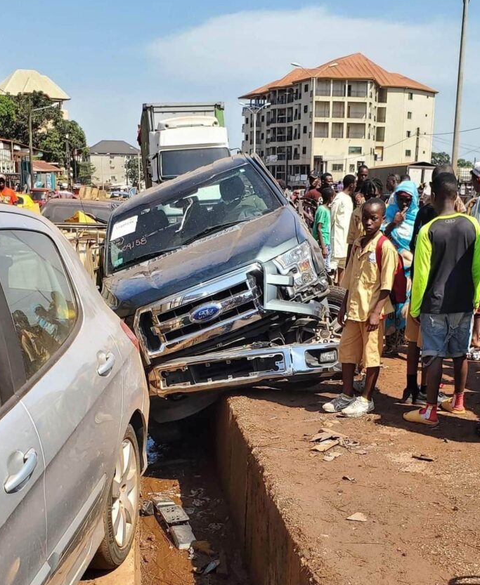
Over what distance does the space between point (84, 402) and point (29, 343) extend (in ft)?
1.19

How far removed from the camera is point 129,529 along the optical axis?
338cm

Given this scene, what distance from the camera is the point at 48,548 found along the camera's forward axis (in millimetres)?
2153

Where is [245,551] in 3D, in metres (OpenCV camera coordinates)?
(0.04, 1.73, 4.27)

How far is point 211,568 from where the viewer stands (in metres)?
4.16

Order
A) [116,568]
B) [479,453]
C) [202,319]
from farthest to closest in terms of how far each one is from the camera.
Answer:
[202,319] → [479,453] → [116,568]

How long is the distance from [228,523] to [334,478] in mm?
1273

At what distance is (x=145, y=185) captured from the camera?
1851 centimetres

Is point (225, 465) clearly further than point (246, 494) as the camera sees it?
Yes

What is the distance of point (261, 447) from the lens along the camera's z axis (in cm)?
430

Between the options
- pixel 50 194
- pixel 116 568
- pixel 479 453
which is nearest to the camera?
pixel 116 568

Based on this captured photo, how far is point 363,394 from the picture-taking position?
16.4ft

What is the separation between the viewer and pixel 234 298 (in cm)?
497

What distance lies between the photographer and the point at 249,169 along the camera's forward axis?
6.59m

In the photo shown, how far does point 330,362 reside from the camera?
5186 millimetres

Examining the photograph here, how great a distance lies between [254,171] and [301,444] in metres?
3.18

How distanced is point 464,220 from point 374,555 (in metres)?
2.43

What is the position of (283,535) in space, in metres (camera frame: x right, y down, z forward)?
(0.23, 1.26, 3.33)

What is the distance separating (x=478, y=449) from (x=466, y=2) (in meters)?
16.2

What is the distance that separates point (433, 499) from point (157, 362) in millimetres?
2405

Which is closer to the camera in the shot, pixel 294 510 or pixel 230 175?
pixel 294 510

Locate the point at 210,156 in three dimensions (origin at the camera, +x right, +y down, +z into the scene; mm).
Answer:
(-697, -3220, 14926)

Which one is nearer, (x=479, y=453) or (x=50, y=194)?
(x=479, y=453)
